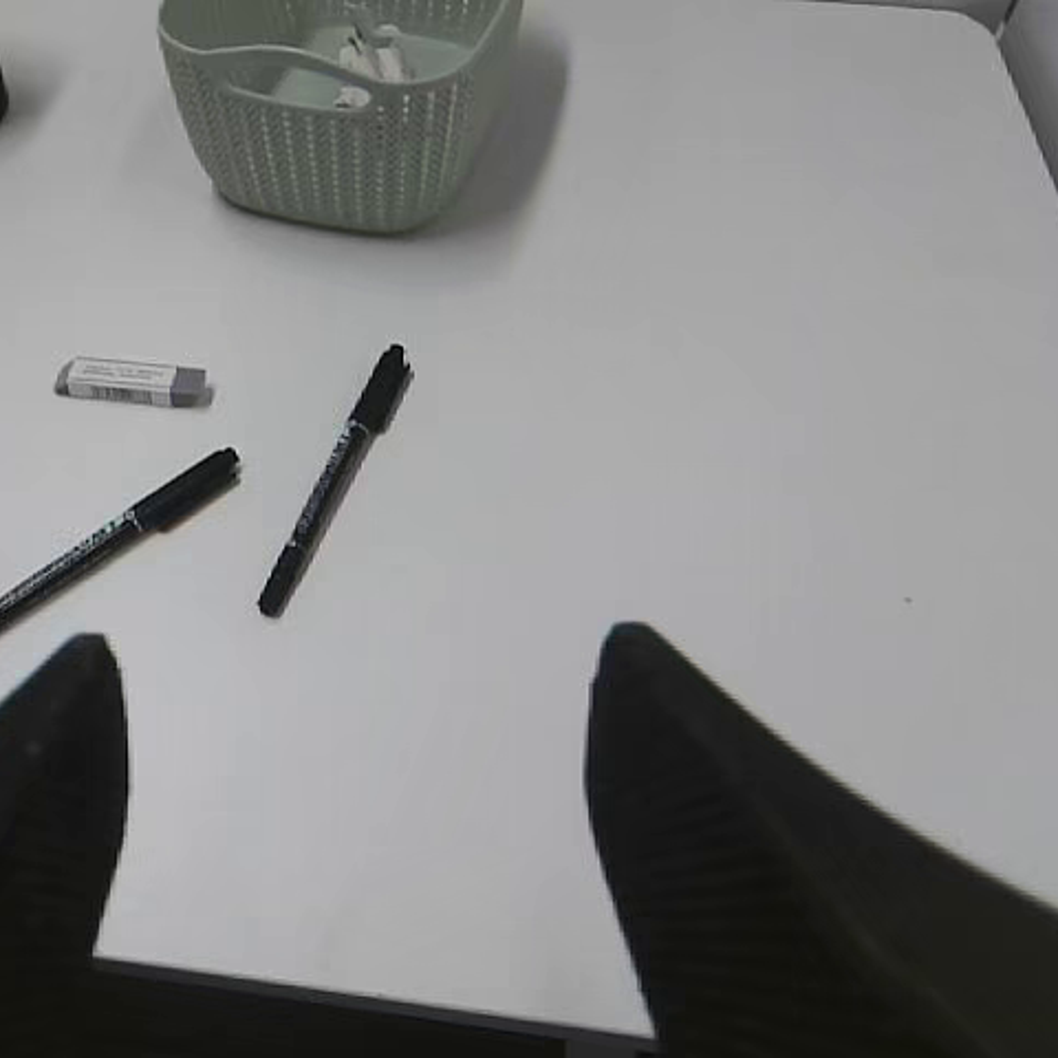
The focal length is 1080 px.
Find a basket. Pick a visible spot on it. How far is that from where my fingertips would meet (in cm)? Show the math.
Where the fingertips would meet: pixel (361, 715), depth: about 12.1 cm
Basket: pixel (408, 155), depth: about 46.9 cm
Ahead = object depth - fingertip depth = 46.9 - 12.1 = 34.8 cm
Right of the fingertips: about 1.7 cm
Down from the fingertips: about -17.0 cm
Distance = sqrt(ahead^2 + right^2 + down^2) = sqrt(34.8^2 + 1.7^2 + (-17.0)^2) = 38.8 cm
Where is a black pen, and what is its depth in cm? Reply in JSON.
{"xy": [375, 406], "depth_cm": 44.1}
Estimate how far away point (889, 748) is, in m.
0.359
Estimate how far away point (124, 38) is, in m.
0.625
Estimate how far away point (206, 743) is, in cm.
36.2
